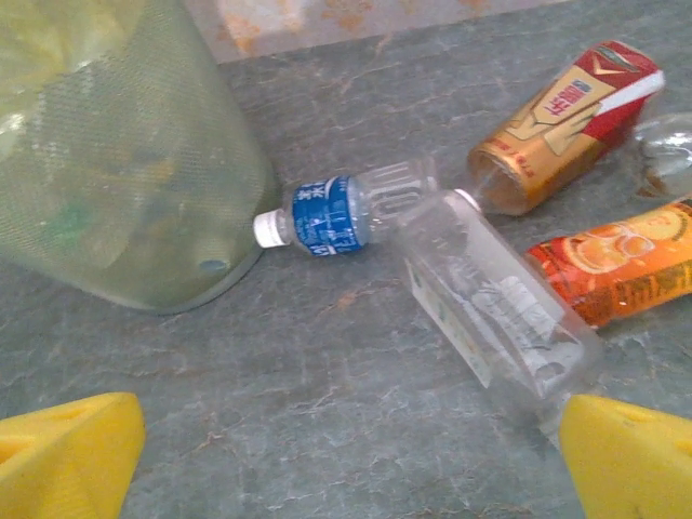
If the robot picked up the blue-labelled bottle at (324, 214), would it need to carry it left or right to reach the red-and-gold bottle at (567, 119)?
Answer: right
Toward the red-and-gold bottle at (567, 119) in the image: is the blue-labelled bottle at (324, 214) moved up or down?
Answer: up
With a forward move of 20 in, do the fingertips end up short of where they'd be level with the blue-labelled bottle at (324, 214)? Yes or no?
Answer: No
